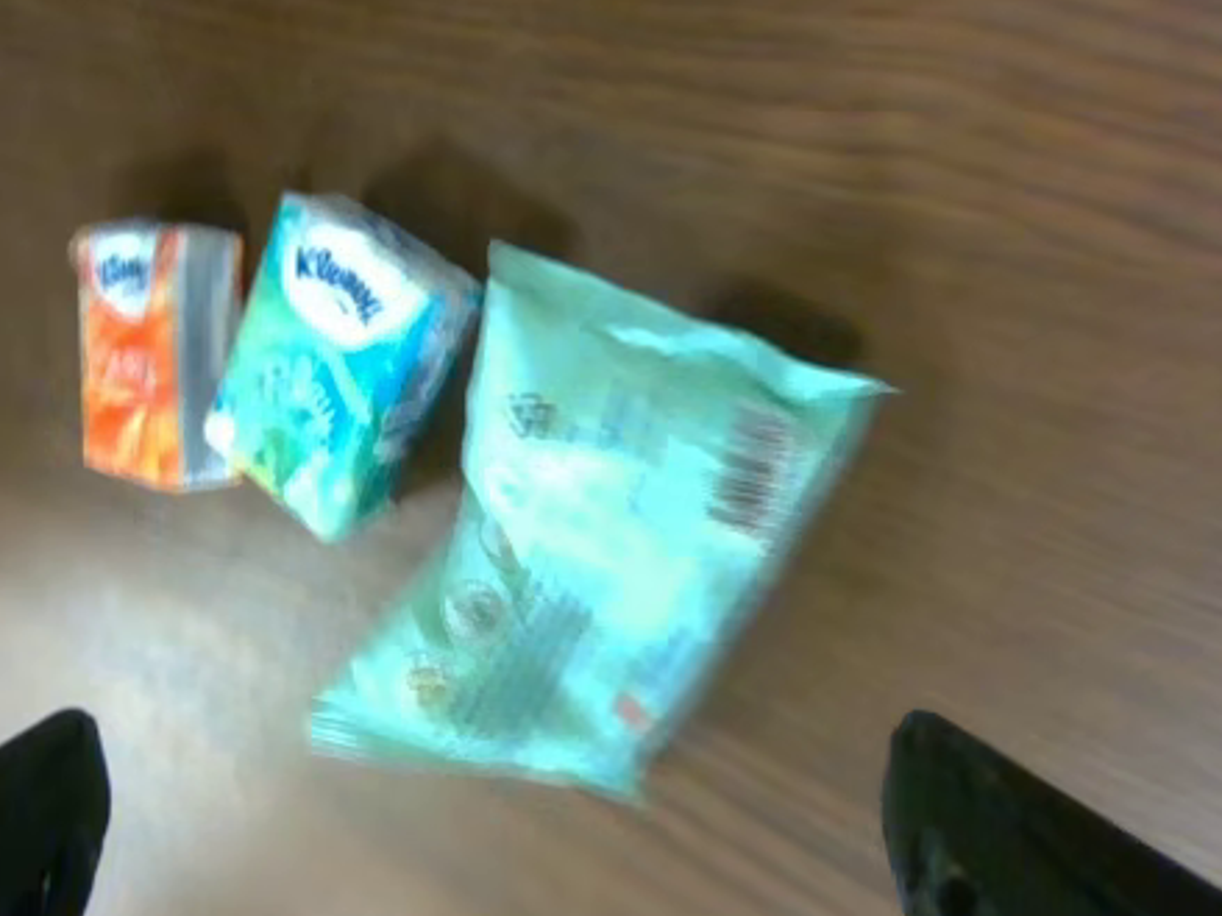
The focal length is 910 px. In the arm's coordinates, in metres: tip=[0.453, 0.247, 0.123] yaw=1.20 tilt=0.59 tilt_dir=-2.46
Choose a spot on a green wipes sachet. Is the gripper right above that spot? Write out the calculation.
Green wipes sachet: pixel (661, 438)
Where the gripper would land: (725, 551)
Gap right in the image ≈ -0.012 m
Gap up in the image ≈ 0.022 m
Image right, in the arm's axes = (cos(yaw), sin(yaw)) = (cos(1.20), sin(1.20)) = (0.362, 0.932)
Image up, in the arm's axes = (-sin(yaw), cos(yaw)) = (-0.932, 0.362)
Move = gap right × image right + gap up × image up = -0.012 × (0.362, 0.932) + 0.022 × (-0.932, 0.362) = (-0.025, -0.003) m
Goal = tip + move = (0.453, 0.247) + (-0.025, -0.003) = (0.428, 0.244) m
Distance to move = √((-0.025)² + (-0.003)²) = 0.025 m
Lined up (within 0.02 m)? 0.025 ≥ 0.02, so no
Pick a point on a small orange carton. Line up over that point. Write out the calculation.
Small orange carton: pixel (160, 271)
Where the gripper would land: (725, 551)
Gap right in the image ≈ -0.163 m
Gap up in the image ≈ 0.055 m
Image right, in the arm's axes = (cos(yaw), sin(yaw)) = (cos(1.20), sin(1.20)) = (0.362, 0.932)
Image up, in the arm's axes = (-sin(yaw), cos(yaw)) = (-0.932, 0.362)
Move = gap right × image right + gap up × image up = -0.163 × (0.362, 0.932) + 0.055 × (-0.932, 0.362) = (-0.110, -0.132) m
Goal = tip + move = (0.453, 0.247) + (-0.110, -0.132) = (0.343, 0.115) m
Distance to move = √((-0.110)² + (-0.132)²) = 0.172 m
Lined up to begin with (within 0.02 m)? 0.172 ≥ 0.02, so no
